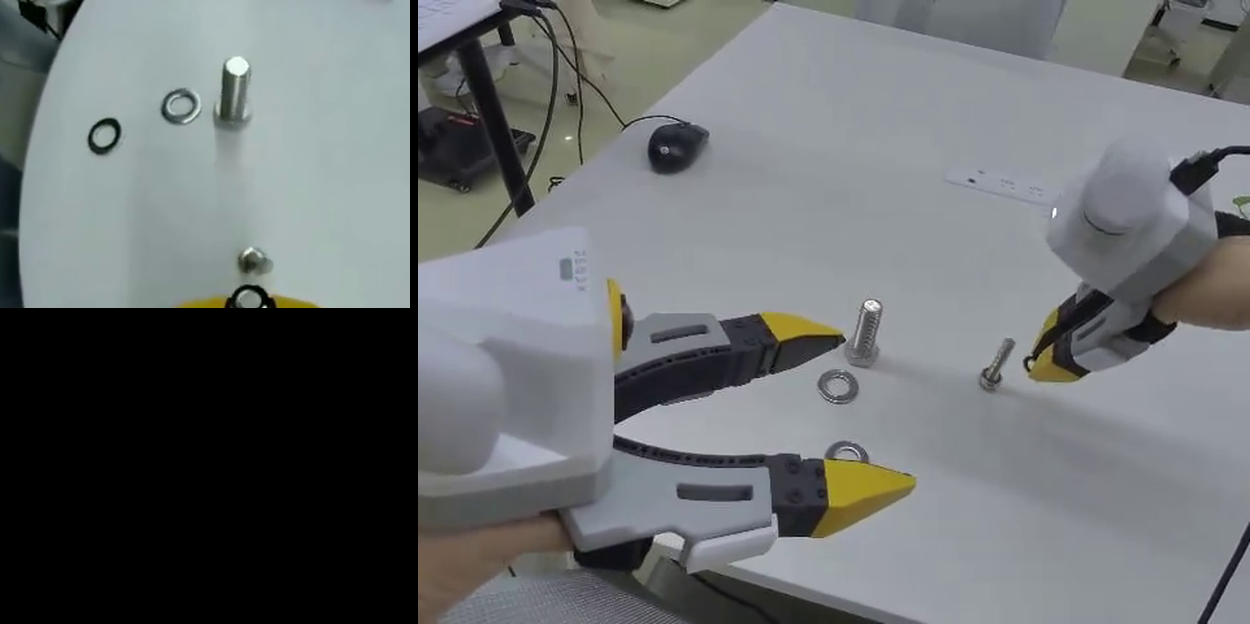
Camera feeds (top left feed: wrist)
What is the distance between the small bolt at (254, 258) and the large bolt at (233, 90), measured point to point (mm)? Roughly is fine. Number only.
121
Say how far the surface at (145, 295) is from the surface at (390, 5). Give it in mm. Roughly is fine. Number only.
528
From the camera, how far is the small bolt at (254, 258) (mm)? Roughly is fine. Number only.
172
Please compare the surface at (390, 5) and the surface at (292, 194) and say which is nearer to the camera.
surface at (292, 194)
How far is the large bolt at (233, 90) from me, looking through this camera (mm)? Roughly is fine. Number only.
168
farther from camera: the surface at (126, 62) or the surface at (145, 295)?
surface at (126, 62)
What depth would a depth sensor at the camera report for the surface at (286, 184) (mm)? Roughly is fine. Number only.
192
